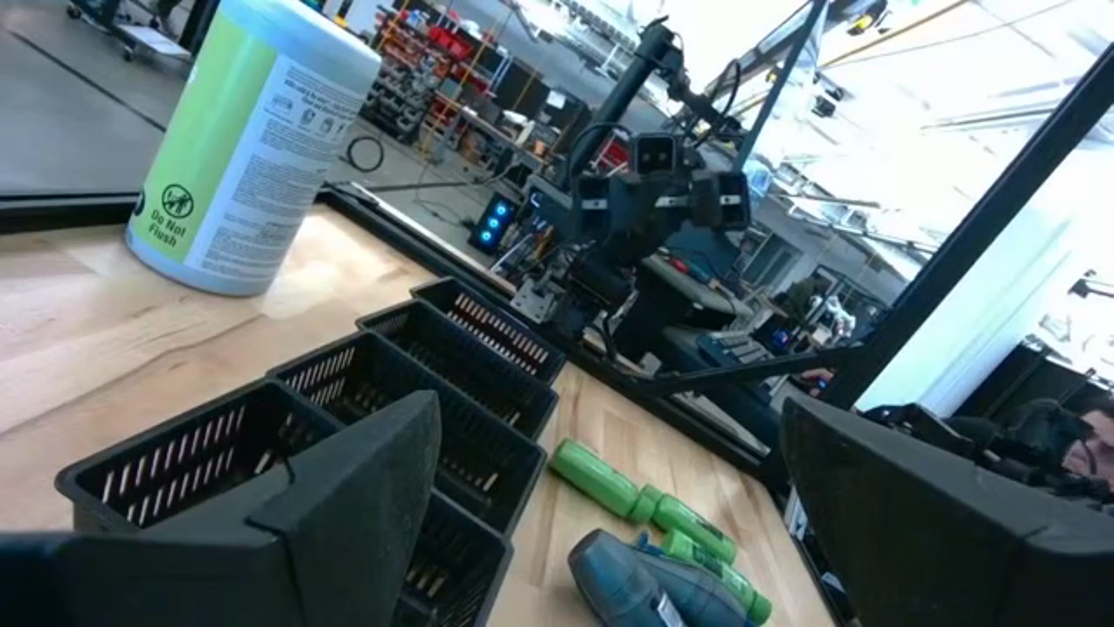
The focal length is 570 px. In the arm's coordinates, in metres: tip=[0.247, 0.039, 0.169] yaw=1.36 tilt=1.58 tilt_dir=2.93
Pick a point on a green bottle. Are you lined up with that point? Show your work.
Green bottle: at (597, 479)
Spot straight below the gripper: below the picture
Offset right in the picture ≈ 0.152 m
Offset up in the picture ≈ 0.328 m
Picture right, in the arm's axes = (cos(yaw), sin(yaw)) = (cos(1.36), sin(1.36)) = (0.209, 0.978)
Picture up, in the arm's axes = (-sin(yaw), cos(yaw)) = (-0.978, 0.209)
Move = offset right × picture right + offset up × picture up = 0.152 × (0.209, 0.978) + 0.328 × (-0.978, 0.209) = (-0.289, 0.217) m
Target = tip + move = (0.247, 0.039) + (-0.289, 0.217) = (-0.042, 0.256) m
Length of the move = √((-0.289)² + 0.217²) = 0.361 m
Lined up (within 0.02 m)? 0.361 ≥ 0.02, so no
